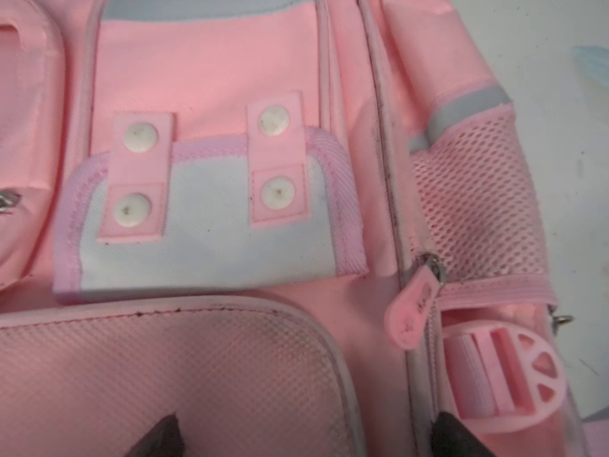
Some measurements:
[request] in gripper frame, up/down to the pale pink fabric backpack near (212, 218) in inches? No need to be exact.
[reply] 2 inches up.
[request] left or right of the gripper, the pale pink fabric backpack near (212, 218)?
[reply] Left.
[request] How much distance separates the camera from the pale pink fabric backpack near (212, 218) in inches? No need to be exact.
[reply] 4 inches.
